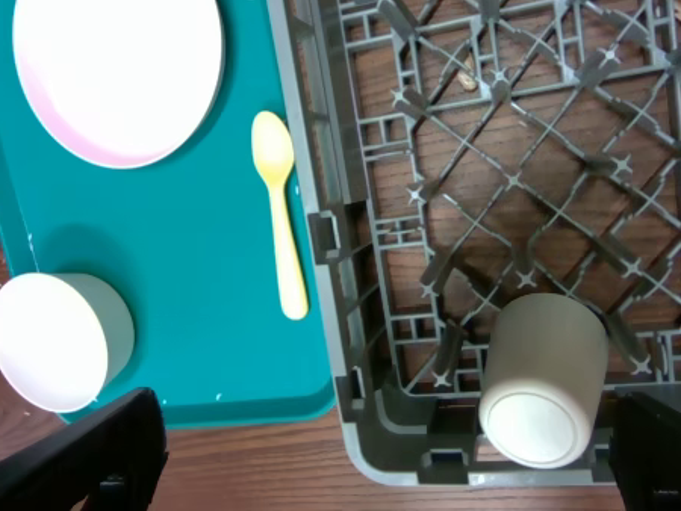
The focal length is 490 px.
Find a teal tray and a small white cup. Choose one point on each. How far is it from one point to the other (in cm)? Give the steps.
Teal tray: pixel (159, 229), depth ≈ 41.1 cm
Small white cup: pixel (62, 328), depth ≈ 39.8 cm
Difference across the image ≈ 11.1 cm
Depth difference = 41.1 - 39.8 = 1.3 cm
Total distance = √(difference across the image² + depth difference²) = √(11.1² + 1.3²) = 11.2 cm
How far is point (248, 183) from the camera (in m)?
0.39
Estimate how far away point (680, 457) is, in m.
0.07
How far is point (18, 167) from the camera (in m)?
0.43
